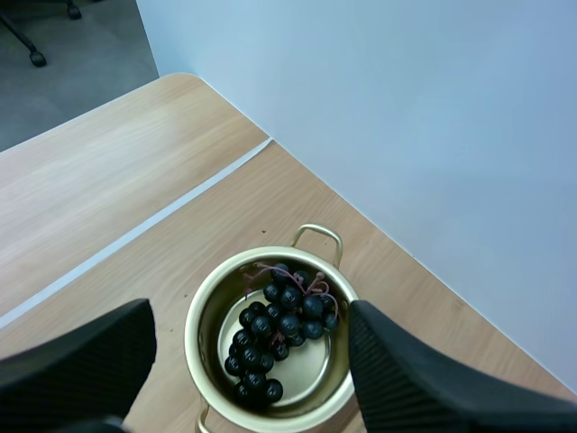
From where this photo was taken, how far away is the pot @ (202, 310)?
324 millimetres.
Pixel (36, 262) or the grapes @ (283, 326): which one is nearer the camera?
The grapes @ (283, 326).
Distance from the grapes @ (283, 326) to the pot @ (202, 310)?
78 millimetres.
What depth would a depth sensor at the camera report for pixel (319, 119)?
424 millimetres.
